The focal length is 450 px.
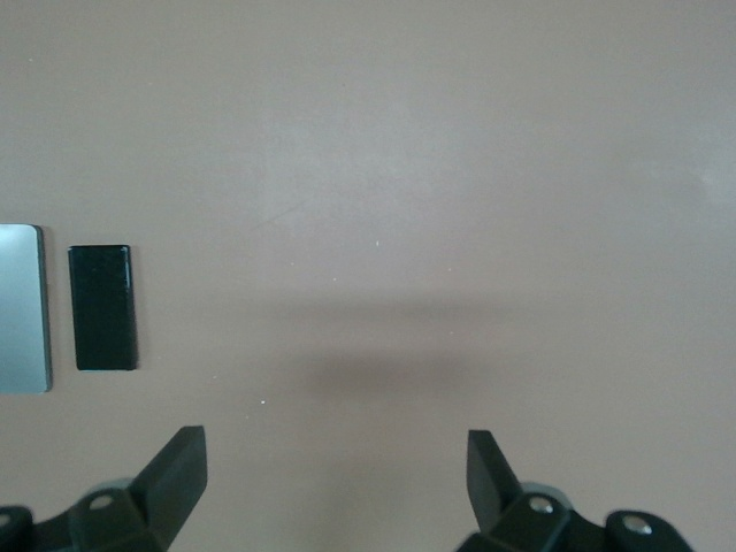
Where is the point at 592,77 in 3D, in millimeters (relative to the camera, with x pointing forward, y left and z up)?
(531, -267, 241)

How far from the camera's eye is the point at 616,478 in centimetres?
58.9

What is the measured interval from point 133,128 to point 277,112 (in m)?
0.17

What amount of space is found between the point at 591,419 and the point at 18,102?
2.661 feet

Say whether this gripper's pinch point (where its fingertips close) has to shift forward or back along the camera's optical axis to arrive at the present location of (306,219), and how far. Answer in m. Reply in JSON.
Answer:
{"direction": "forward", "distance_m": 0.381}

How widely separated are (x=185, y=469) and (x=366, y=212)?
0.44 meters

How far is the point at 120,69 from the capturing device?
0.52m

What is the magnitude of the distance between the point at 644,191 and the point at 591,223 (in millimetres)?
76

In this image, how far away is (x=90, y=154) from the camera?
0.53 m

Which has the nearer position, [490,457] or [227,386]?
[490,457]

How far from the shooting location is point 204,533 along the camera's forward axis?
58.8 centimetres

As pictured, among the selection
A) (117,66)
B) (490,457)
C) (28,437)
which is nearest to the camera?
(490,457)

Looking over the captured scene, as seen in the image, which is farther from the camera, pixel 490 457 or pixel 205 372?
pixel 205 372

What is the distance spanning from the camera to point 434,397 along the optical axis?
57.2 cm

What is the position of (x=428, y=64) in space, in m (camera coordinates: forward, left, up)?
(0.526, -0.068, 0.253)

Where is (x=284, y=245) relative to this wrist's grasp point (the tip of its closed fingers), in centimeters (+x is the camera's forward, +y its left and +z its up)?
(38.4, 9.5, 9.9)

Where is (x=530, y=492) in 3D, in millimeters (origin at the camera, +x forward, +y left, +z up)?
(110, -40, -54)

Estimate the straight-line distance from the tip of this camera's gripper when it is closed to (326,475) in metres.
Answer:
0.47

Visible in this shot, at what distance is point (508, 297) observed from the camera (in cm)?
56.0

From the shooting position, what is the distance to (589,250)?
55.5 cm

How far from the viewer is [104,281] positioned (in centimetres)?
54.2

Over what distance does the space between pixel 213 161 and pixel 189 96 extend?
3.19 inches

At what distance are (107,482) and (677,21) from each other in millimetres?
914

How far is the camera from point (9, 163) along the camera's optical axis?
0.53 m

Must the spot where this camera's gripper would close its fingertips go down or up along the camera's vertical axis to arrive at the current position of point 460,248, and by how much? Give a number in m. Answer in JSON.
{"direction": "up", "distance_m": 0.095}

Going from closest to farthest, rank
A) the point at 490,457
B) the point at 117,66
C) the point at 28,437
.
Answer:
1. the point at 490,457
2. the point at 117,66
3. the point at 28,437

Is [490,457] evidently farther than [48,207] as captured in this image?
No
